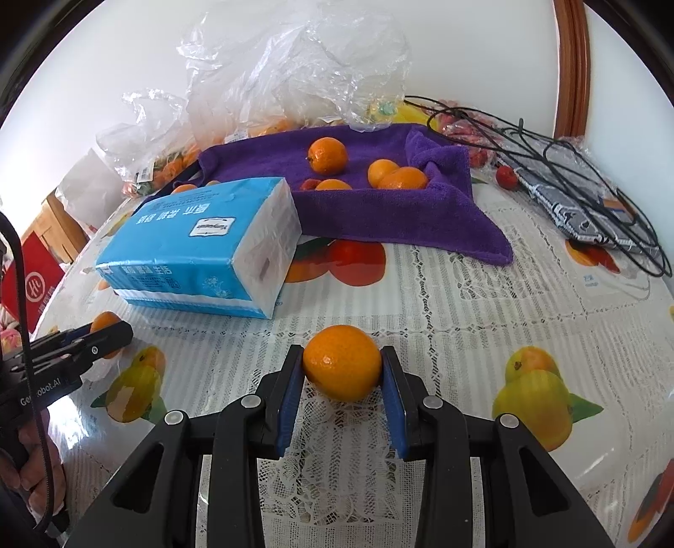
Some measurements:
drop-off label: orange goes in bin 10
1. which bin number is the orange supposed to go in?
the orange should go in bin 10.
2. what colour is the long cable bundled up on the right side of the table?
the cable is black.
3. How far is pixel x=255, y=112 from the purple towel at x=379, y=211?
The distance is about 0.302 meters.
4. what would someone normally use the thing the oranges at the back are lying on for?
it's a towel, normally used for drying or wiping things.
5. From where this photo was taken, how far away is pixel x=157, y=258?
It's 0.122 meters away.
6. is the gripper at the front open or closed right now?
it's partly open, with its jaws on either side of a round fruit.
